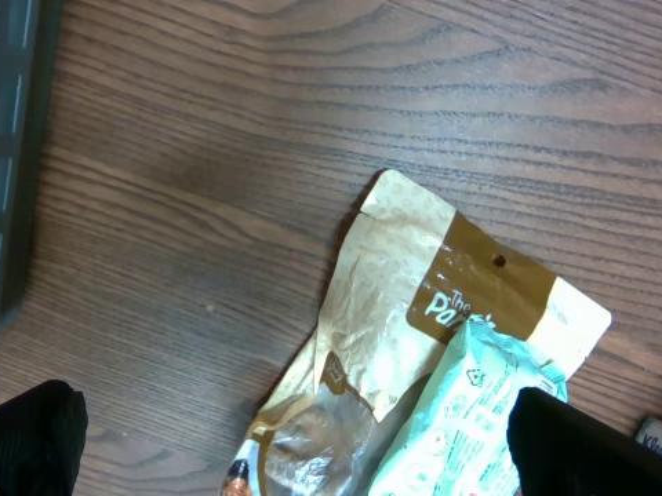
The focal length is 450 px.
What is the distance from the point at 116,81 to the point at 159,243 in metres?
0.09

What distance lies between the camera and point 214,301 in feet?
0.83

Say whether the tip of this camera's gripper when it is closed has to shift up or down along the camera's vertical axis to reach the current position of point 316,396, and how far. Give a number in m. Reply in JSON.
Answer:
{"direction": "down", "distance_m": 0.048}

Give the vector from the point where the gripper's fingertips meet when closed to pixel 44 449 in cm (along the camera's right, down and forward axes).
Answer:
(-4.5, 0.5, -1.4)

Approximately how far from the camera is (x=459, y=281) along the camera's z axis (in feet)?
0.75

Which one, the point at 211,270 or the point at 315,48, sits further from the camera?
the point at 211,270

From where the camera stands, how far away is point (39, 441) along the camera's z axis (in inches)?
3.10

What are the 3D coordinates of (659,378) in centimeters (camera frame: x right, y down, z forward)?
(18.7, 7.5, 27.2)

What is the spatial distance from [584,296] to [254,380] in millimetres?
192

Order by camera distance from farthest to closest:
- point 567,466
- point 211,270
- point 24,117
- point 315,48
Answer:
point 211,270
point 315,48
point 24,117
point 567,466

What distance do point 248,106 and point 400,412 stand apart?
17.2 cm

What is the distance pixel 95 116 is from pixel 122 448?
0.20 m

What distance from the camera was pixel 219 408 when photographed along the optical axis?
0.879ft

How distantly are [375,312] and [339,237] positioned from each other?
4.8 centimetres

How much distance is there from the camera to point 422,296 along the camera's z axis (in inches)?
8.77

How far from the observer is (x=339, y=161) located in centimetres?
23.9

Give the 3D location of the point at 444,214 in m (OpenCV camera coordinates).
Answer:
(0.057, -0.017, 0.235)

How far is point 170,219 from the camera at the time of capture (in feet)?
0.79

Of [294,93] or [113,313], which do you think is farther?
[113,313]

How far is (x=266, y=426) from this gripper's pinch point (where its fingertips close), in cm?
16.6

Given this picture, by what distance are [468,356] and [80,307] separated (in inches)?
8.45

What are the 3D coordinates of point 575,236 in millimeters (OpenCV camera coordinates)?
(131, -6, 252)

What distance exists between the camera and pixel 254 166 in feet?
0.78

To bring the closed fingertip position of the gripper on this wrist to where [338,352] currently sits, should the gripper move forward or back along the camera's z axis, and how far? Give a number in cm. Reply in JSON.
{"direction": "forward", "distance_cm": 13.9}

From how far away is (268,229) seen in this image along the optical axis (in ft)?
0.80

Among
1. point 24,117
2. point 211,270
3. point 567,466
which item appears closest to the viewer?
point 567,466

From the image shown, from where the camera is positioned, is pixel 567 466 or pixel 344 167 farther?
pixel 344 167
